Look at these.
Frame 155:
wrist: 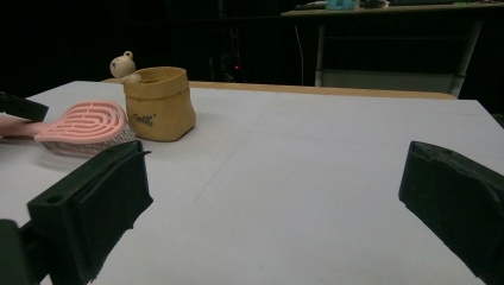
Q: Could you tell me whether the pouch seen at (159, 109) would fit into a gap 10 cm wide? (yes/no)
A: yes
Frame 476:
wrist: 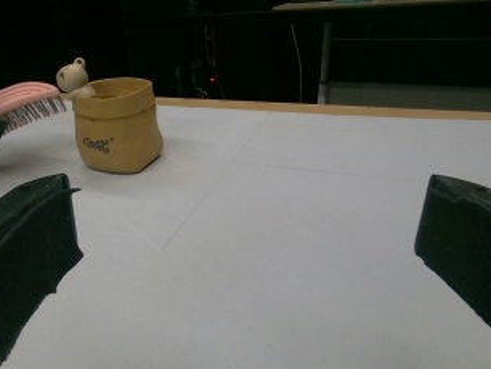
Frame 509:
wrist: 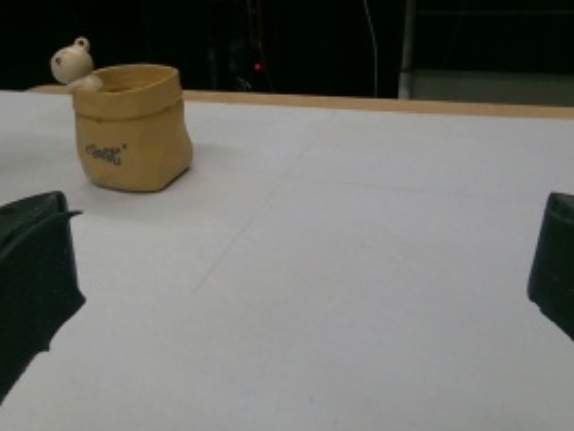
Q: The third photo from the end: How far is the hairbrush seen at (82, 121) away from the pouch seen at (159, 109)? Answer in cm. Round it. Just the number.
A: 10
